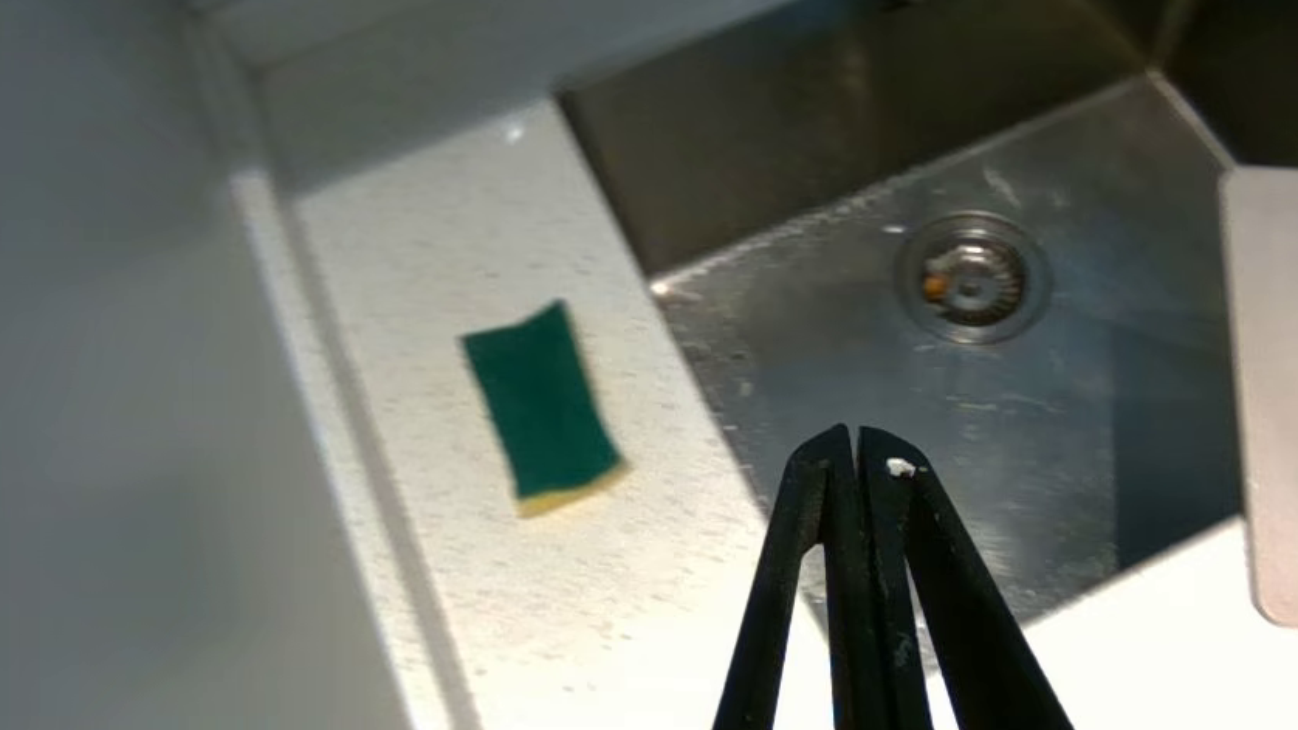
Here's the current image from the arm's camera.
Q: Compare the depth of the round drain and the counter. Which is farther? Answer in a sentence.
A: Between the round drain and the counter, the object deeper in the scene is the round drain.
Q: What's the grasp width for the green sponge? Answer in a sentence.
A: Side to side, the width of the green sponge is about 5 centimetres.
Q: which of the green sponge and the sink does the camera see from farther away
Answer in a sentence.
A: Of the green sponge and the sink, the more remote from the camera is the sink.
